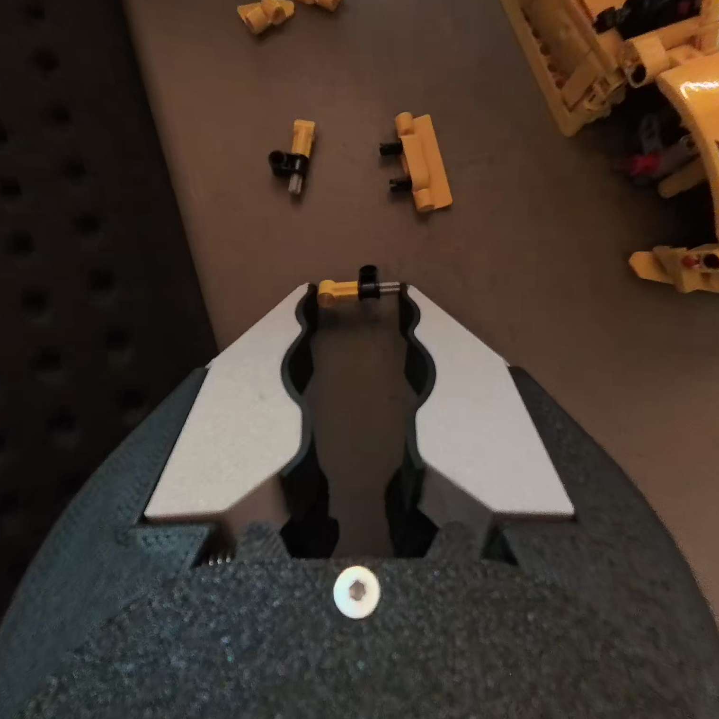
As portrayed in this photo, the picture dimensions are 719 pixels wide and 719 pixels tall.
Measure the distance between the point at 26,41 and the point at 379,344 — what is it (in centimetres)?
17.4

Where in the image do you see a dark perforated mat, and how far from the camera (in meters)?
(8,170), 0.133 meters

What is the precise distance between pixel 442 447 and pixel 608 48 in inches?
5.75

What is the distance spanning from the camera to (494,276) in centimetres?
15.3

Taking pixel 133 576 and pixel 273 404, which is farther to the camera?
pixel 273 404

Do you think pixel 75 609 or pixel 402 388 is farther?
pixel 402 388

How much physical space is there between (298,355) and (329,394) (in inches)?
2.10

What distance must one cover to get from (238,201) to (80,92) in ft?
0.215

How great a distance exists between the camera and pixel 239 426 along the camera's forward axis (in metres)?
0.080

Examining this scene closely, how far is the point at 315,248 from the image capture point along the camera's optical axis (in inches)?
6.05

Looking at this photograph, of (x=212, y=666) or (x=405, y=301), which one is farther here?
(x=405, y=301)

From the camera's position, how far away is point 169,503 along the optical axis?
67 millimetres

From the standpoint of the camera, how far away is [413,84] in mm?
155

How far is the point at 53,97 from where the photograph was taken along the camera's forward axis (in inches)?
5.27

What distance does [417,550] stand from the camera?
0.486 feet

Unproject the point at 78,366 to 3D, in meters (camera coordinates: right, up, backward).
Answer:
(-0.096, -0.001, -0.132)

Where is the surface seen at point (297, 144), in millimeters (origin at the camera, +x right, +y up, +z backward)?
(-25, 87, -147)

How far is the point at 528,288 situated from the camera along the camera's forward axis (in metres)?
0.153

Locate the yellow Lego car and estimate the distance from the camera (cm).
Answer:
(647, 72), 11.1 cm
